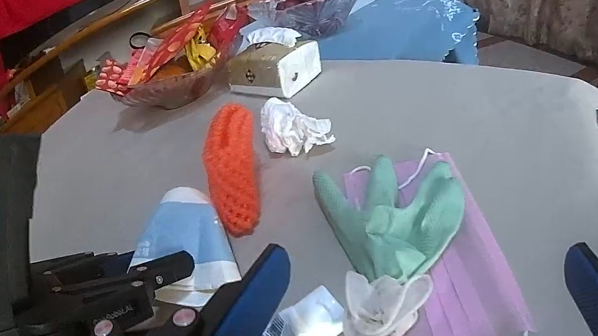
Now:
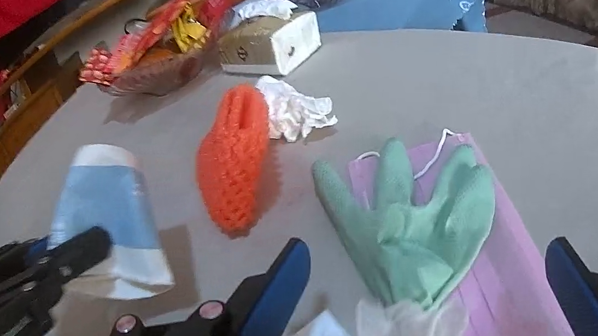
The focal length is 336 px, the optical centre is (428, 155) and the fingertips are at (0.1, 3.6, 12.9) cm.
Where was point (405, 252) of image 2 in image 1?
[387, 242]
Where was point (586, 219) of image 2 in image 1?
[547, 224]
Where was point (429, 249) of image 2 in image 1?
[408, 242]
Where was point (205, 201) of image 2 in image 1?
[212, 205]
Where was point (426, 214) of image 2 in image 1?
[406, 215]
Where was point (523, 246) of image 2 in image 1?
[486, 242]
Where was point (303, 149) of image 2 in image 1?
[304, 162]
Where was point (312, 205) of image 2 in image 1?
[311, 207]
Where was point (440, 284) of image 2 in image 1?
[415, 266]
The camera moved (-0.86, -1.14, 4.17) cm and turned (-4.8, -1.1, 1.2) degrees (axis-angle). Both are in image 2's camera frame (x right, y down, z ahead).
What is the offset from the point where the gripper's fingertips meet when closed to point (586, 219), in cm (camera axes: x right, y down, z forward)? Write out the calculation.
In image 1: (547, 224)
Lens distortion: too large to triangulate
Estimated depth ≈ 18.5 cm
Right of the camera ≈ 9.6 cm
Down from the camera ≈ 3.9 cm
From the fingertips = (right, down, depth) − fingertips = (9.6, 3.9, 18.5) − (0.1, 3.6, 12.9) = (9.5, 0.3, 5.6) cm
Between the fingers? no
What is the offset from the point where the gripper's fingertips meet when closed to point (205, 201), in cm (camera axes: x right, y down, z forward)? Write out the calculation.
In image 1: (212, 205)
Lens distortion: too large to triangulate
Estimated depth ≈ 18.5 cm
Right of the camera ≈ -14.8 cm
Down from the camera ≈ 3.1 cm
From the fingertips = (right, down, depth) − fingertips = (-14.8, 3.1, 18.5) − (0.1, 3.6, 12.9) = (-14.9, -0.5, 5.6) cm
Between the fingers? no
